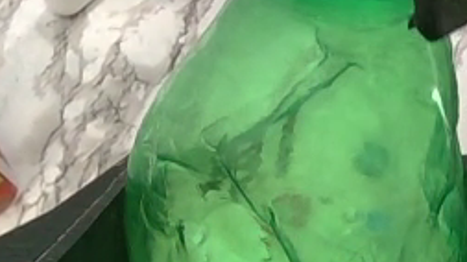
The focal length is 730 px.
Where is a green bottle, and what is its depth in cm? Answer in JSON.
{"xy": [299, 242], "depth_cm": 10.5}
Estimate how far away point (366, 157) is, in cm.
10.5
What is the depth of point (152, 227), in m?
0.11
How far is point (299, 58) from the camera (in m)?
0.10
